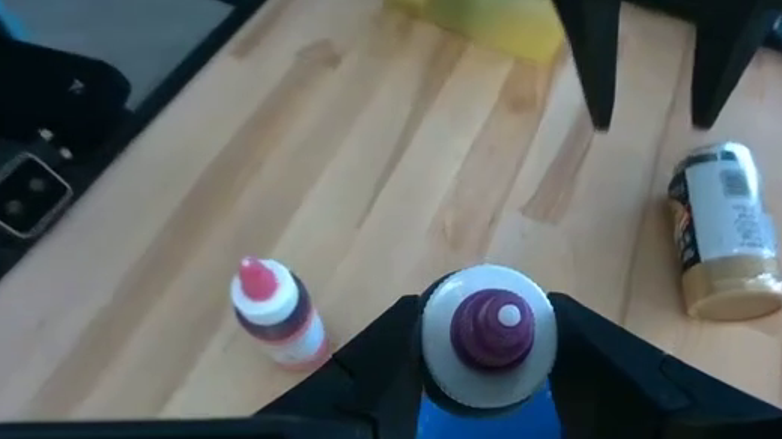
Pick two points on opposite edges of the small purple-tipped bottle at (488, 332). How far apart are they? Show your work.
Actual size ~ 2.8 cm
Edges: (488, 265), (488, 408)
Apparent size = 408 - 265 = 143 px
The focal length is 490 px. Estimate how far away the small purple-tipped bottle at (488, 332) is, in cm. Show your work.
Distance from the camera = focal length * actual size / apparent size = 490 * 2.8 / 143 = 9.6 cm
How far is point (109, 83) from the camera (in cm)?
39.8
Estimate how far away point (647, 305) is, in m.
0.335
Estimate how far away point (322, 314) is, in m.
0.315
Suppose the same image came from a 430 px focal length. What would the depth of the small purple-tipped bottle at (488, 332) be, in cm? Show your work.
Distance from the camera = focal length * actual size / apparent size = 430 * 2.8 / 143 = 8.4 cm
